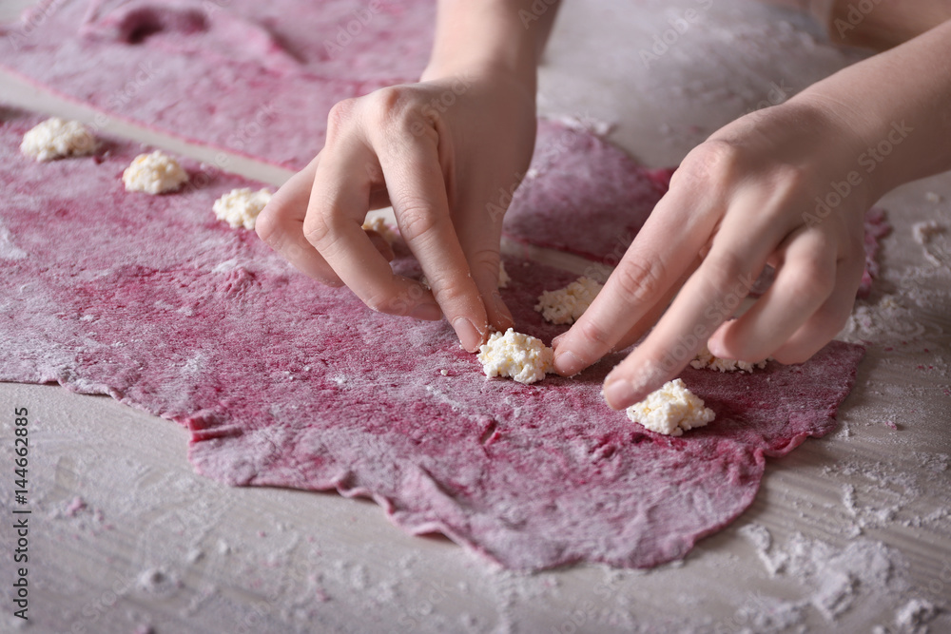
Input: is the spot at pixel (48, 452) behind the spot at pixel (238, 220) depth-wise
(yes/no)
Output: no
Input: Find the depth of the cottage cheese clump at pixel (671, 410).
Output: 16.1 inches
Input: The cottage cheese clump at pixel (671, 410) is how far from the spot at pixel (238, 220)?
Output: 8.4 inches
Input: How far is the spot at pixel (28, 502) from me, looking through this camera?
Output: 15.1 inches
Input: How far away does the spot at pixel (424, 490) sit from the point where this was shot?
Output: 15.2 inches
